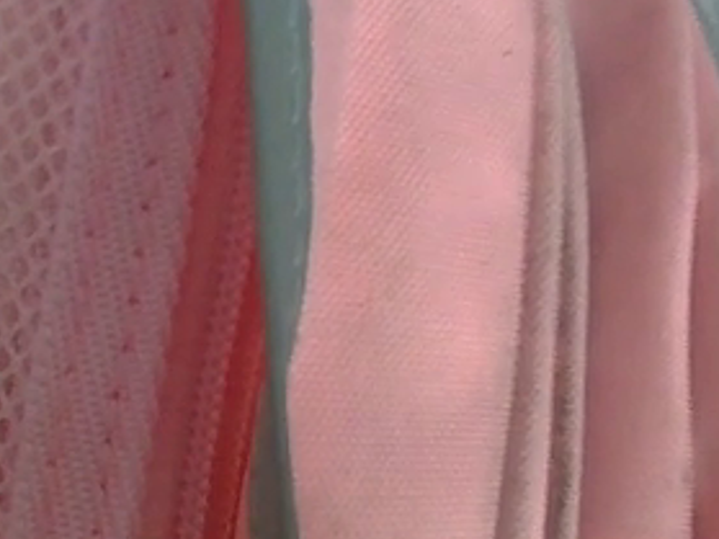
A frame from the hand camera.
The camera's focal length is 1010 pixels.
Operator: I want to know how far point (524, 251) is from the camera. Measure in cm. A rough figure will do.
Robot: Around 11 cm
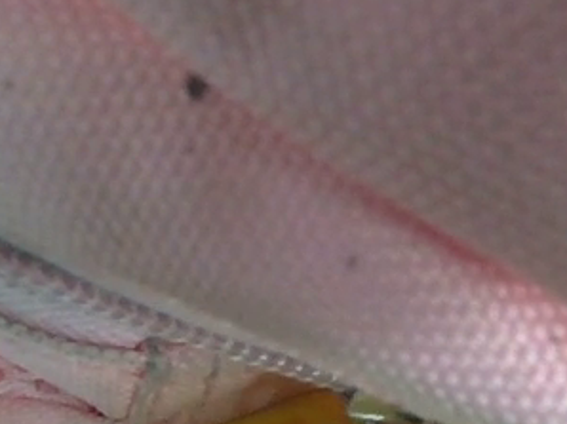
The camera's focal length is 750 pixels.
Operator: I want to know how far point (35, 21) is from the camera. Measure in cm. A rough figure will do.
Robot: Around 5 cm
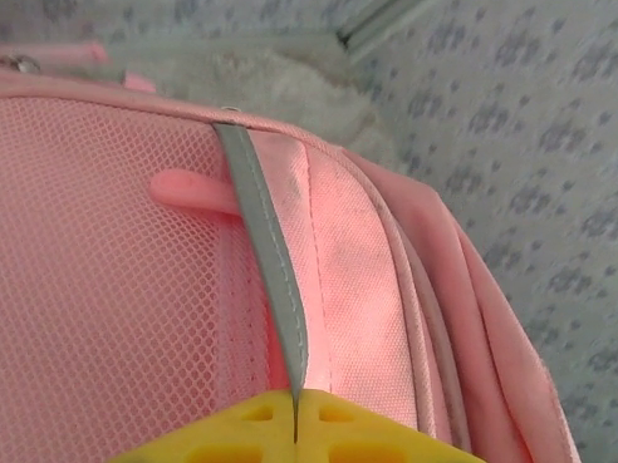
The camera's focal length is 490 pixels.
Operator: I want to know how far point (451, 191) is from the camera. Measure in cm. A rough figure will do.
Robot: Around 69 cm
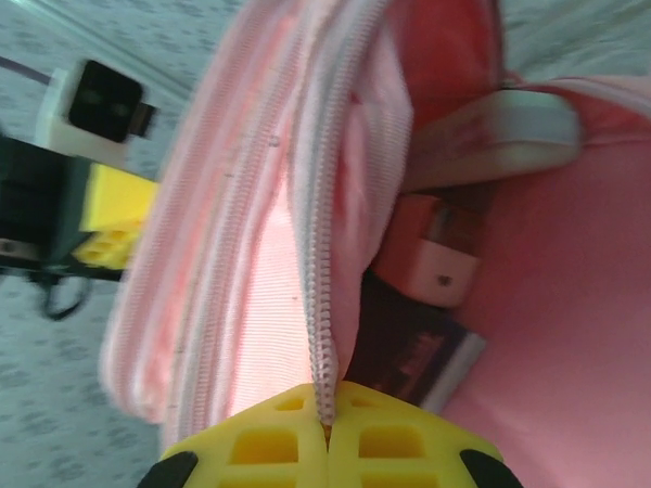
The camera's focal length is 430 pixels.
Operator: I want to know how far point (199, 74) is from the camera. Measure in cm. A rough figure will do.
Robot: Around 82 cm
